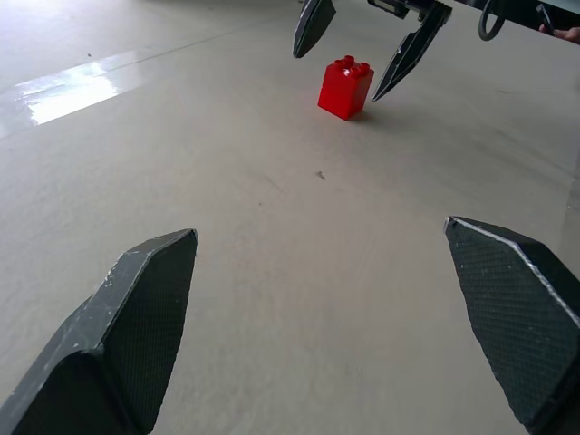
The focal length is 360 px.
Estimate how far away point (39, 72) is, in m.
0.28
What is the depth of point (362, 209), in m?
0.23
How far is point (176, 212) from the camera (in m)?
0.20
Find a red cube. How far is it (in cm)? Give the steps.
Position in the image: (344, 88)
Opposite edges: (336, 115), (354, 58)
Span in the image = √((354 - 336)² + (115 - 58)²) = 60 px
Real span ≈ 4.8 cm
Distance from the camera = focal length · real span / span in the image = 360 · 4.8 / 60 = 28.8 cm
